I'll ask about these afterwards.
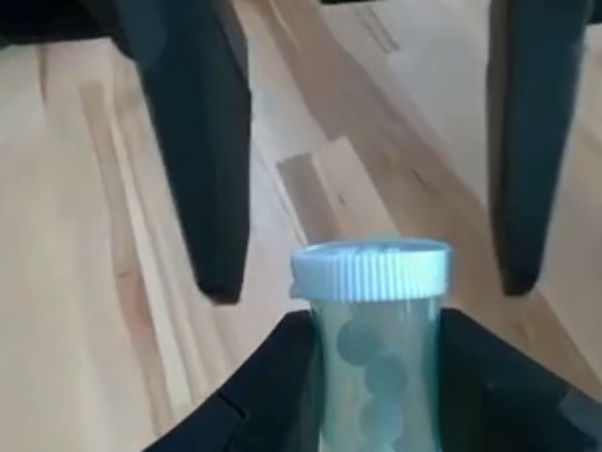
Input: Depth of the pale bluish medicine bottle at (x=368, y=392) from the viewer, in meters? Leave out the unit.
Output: 0.096
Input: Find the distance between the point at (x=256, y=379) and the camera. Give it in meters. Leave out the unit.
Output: 0.079
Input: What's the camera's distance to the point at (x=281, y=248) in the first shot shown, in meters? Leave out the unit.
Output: 0.327
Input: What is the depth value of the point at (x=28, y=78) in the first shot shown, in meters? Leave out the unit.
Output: 0.458
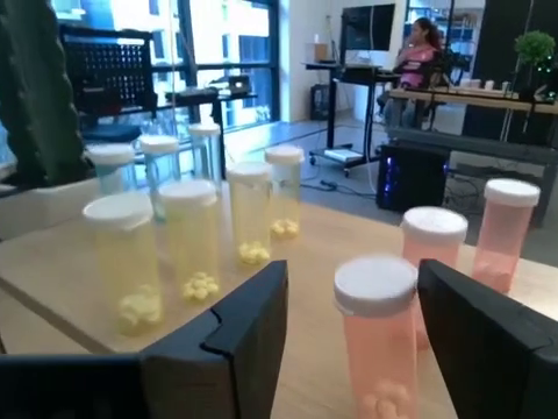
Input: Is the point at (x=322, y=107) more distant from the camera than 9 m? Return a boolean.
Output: False
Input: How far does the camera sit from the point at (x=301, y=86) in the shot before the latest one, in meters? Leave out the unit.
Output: 0.389
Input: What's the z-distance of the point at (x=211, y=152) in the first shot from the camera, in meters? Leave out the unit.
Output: 0.102
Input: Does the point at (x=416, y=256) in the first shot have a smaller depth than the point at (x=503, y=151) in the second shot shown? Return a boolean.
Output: True
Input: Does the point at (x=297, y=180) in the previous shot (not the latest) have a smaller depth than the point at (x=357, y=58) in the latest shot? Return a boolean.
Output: True
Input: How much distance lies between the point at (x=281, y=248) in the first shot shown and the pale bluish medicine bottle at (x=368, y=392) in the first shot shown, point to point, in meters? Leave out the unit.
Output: 0.232
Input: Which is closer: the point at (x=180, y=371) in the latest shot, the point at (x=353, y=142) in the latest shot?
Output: point at (x=180, y=371) in the latest shot
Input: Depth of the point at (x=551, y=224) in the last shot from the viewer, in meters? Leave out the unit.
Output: 2.473
